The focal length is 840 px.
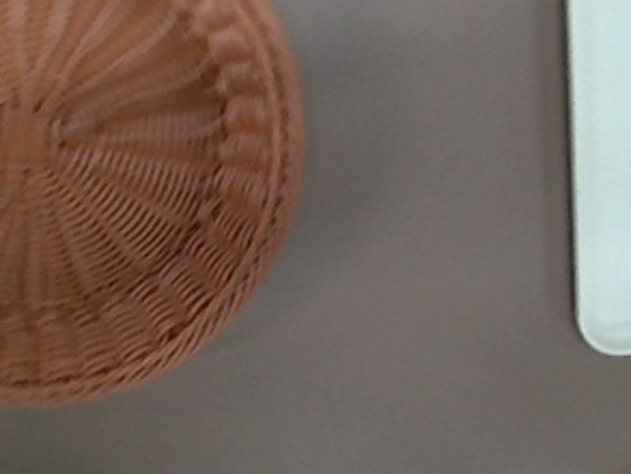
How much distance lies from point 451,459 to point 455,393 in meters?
0.05

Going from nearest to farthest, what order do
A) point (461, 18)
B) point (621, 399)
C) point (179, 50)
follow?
point (179, 50), point (461, 18), point (621, 399)

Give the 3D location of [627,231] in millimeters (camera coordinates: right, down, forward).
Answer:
(193, -3, 561)

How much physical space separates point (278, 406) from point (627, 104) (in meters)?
0.28

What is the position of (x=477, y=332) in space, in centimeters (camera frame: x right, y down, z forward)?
(10.2, 6.2, 56.5)

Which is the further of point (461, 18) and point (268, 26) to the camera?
point (461, 18)

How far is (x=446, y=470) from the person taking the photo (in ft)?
1.96

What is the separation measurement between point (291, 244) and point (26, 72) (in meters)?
0.19

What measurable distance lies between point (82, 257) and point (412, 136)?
0.21 metres

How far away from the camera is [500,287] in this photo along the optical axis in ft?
1.83

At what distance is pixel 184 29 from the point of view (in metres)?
0.44

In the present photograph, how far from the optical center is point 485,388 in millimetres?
582

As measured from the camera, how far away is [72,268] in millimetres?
478

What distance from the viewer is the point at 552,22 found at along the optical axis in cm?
50.4

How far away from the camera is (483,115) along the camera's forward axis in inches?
20.24

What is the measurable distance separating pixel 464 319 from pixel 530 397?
8.0cm

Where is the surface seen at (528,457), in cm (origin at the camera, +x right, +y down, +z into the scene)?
(14.5, 15.3, 60.8)

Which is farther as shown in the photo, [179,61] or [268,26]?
[179,61]

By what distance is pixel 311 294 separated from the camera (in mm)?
531

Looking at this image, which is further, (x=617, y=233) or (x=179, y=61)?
(x=617, y=233)

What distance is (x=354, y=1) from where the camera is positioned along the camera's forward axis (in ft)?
1.56

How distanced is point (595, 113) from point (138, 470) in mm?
365

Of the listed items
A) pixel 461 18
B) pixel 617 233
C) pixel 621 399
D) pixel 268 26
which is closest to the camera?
pixel 268 26
